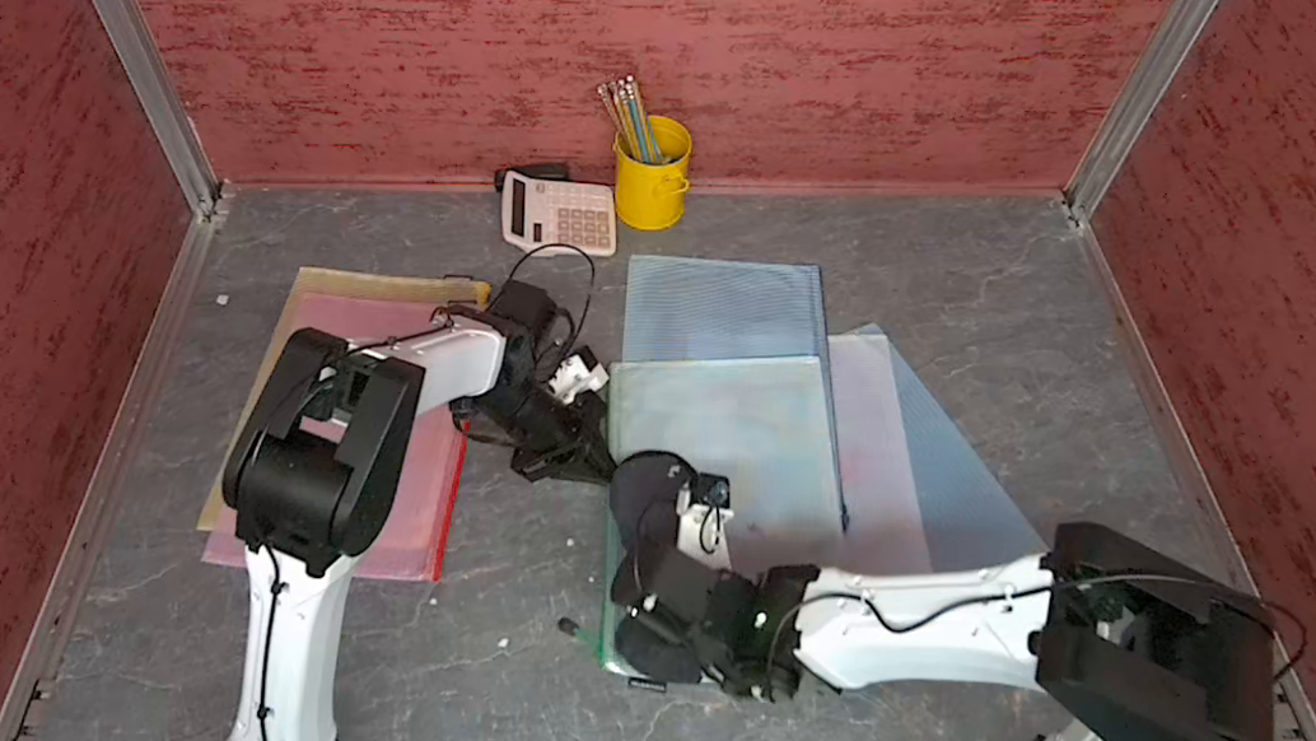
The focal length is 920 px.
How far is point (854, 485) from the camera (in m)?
0.97
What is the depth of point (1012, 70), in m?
1.11
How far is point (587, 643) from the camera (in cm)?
86.1
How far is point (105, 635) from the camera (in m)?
0.86
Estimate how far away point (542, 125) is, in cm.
117.7
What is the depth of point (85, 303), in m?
1.00
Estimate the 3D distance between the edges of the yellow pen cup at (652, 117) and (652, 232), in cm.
14.8
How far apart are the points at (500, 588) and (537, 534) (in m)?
0.07
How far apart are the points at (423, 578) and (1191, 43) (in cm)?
102.6
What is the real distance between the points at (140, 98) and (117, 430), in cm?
39.6
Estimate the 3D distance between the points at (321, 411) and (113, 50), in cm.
66.6
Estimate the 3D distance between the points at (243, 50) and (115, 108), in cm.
15.9
